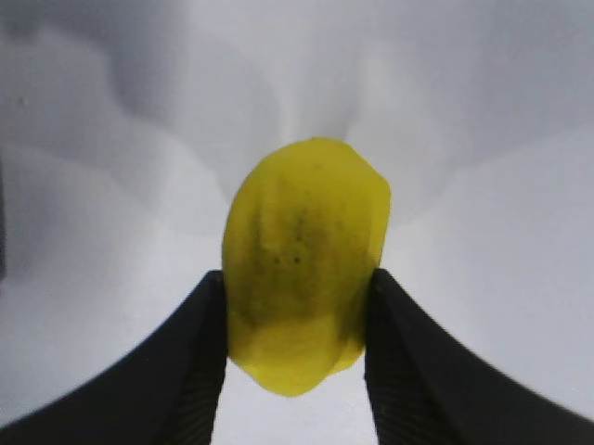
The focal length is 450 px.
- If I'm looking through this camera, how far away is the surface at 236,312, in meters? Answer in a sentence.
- From the lens, the surface at 236,312 is about 0.109m away.
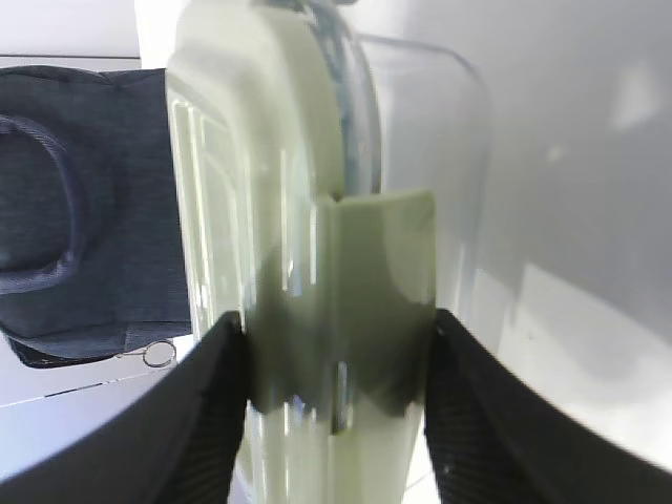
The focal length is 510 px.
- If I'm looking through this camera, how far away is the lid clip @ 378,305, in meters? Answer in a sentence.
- From the lens, the lid clip @ 378,305 is about 0.094m away.
